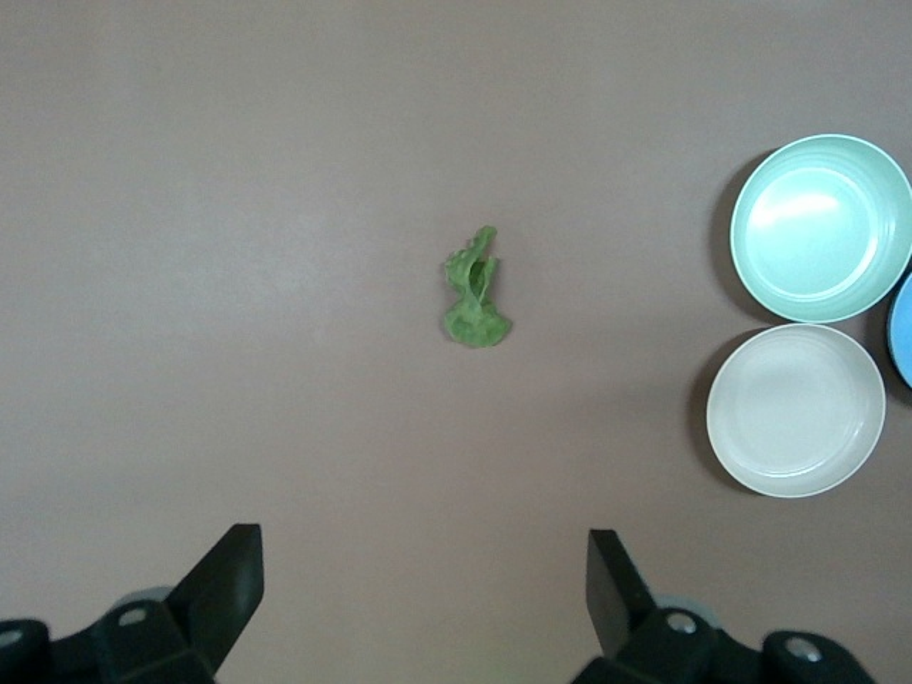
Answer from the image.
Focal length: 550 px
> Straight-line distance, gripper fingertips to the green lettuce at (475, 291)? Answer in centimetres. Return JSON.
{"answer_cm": 44}
